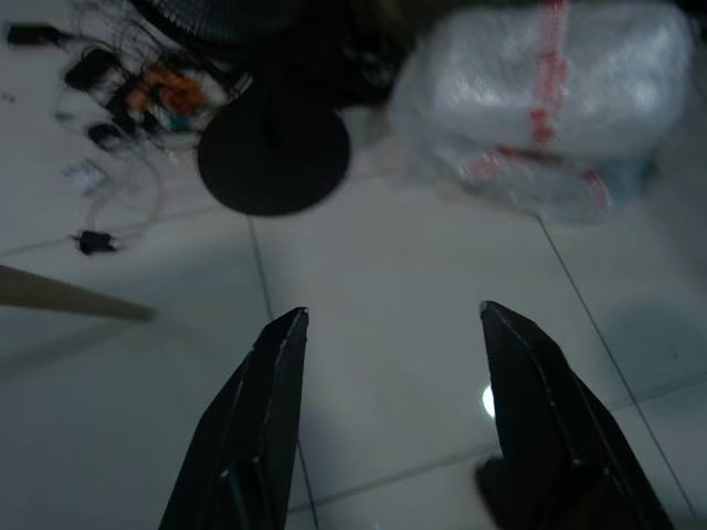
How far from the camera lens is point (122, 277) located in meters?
0.817

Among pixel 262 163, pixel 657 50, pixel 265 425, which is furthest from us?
pixel 262 163

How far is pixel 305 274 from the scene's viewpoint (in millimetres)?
829

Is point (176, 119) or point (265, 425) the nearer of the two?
point (265, 425)

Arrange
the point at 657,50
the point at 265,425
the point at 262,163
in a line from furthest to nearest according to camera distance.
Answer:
the point at 262,163 → the point at 657,50 → the point at 265,425

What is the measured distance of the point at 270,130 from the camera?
2.871 feet

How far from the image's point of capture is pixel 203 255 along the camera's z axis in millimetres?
838

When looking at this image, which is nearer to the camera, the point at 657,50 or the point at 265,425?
the point at 265,425

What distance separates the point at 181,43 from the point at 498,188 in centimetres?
58.9

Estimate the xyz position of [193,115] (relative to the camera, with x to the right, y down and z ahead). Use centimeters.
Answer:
(-34.6, -31.4, 95.0)

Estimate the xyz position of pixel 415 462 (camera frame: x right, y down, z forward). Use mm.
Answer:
(89, 307, 698)

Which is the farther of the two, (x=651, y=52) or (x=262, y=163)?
(x=262, y=163)

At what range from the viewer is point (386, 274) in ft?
2.724

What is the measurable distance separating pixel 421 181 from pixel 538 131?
0.253m

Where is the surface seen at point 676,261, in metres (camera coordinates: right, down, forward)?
(0.611, -0.006, 0.865)

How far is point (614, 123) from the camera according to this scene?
69.8 cm

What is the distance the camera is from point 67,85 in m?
0.991

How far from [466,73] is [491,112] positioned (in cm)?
7.3

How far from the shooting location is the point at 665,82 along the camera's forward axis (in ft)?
2.243

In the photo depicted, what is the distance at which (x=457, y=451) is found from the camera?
0.708 m

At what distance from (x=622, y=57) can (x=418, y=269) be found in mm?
462

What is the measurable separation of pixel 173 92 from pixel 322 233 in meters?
0.447

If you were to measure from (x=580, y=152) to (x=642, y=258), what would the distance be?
0.272m
